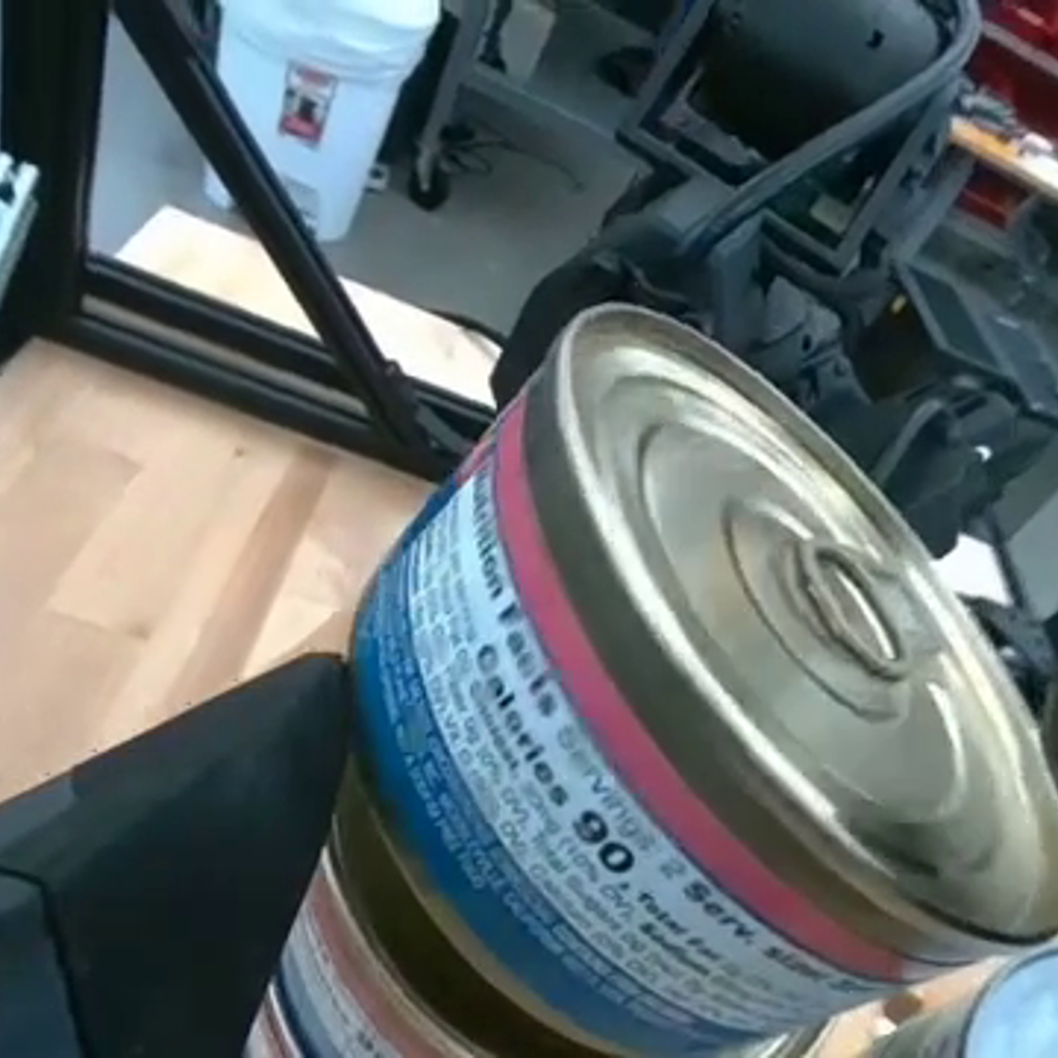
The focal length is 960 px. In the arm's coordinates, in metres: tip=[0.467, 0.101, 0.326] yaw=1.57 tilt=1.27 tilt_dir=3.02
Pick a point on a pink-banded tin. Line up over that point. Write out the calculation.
Pink-banded tin: pixel (703, 736)
Spot straight below the gripper: below the image
Offset right in the image ~ -0.010 m
Offset up in the image ~ -0.021 m (measured in the arm's xy plane; from this camera angle, the point appears above the landing spot)
Image right, in the arm's axes = (cos(yaw), sin(yaw)) = (cos(1.57), sin(1.57)) = (0.001, 1.000)
Image up, in the arm's axes = (-sin(yaw), cos(yaw)) = (-1.000, 0.001)
Move = offset right * image right + offset up * image up = -0.010 * (0.001, 1.000) + (-0.021) * (-1.000, 0.001) = (0.021, -0.010) m
New position = tip + move = (0.467, 0.101) + (0.021, -0.010) = (0.488, 0.091) m
Distance to move = sqrt(0.021**2 + (-0.010)**2) = 0.023 m
Lined up already (within 0.02 m)? 0.023 >= 0.02, so no
